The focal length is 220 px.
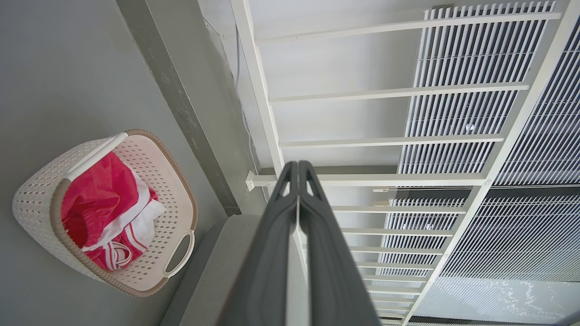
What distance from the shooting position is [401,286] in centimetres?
136.6

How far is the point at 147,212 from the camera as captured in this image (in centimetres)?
48.6

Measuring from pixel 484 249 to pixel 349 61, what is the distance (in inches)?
51.23

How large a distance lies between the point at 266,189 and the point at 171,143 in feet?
2.284

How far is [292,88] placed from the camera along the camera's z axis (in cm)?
95.3

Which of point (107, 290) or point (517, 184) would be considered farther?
point (517, 184)

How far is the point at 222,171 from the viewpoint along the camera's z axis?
782 millimetres

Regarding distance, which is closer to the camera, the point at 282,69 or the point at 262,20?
the point at 262,20

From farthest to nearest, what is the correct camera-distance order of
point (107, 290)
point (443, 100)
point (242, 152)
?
point (242, 152) > point (443, 100) > point (107, 290)

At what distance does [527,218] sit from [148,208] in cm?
158.8

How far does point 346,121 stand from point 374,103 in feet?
0.459

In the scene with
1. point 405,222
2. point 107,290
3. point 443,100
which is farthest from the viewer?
point 405,222

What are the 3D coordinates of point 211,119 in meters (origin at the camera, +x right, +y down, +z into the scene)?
(-0.256, -0.119, 0.726)

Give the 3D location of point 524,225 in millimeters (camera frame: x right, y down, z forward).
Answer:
(1184, 352, 1049)

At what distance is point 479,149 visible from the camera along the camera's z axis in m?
0.806

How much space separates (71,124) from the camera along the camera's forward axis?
38.8 cm

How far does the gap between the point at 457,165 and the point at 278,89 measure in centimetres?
79.6

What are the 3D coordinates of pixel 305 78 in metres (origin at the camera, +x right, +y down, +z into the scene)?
(0.065, -0.321, 0.916)

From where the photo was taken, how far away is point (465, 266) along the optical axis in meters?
1.318

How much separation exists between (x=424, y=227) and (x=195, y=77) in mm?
1217

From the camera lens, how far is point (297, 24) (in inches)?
30.70

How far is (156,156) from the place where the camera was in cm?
44.2
